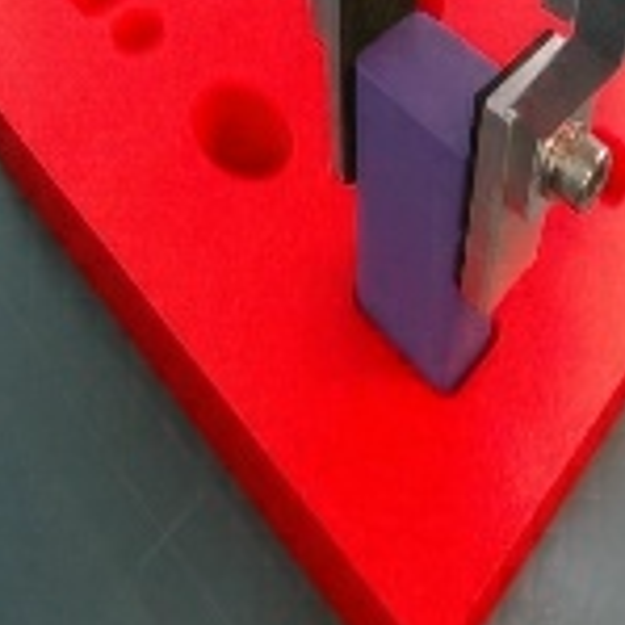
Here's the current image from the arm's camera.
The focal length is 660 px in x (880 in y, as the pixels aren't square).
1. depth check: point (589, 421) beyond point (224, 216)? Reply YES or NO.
NO.
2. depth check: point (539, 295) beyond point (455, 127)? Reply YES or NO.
YES.
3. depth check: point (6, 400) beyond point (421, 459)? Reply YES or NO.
YES.
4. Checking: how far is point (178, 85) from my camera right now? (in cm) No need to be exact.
Maybe 22 cm.
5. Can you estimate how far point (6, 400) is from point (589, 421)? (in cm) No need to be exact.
~18 cm
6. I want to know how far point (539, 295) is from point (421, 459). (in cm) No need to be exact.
Straight line: 5 cm.
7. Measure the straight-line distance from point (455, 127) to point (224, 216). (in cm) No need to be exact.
My estimate is 9 cm.
